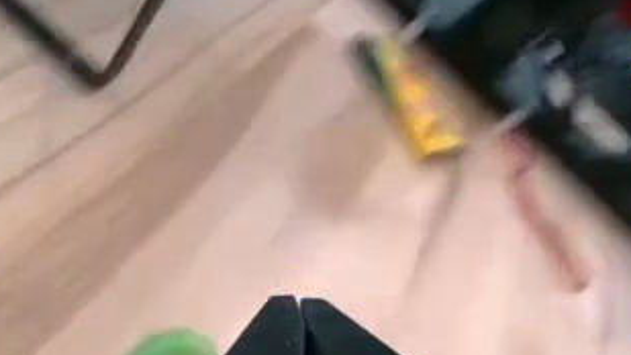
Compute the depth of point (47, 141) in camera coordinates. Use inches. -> 10.0
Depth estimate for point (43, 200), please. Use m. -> 0.237
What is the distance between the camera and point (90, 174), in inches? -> 10.2
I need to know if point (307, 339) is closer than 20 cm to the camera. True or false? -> True
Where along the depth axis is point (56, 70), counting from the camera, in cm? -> 28.1
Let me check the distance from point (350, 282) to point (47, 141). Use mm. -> 152
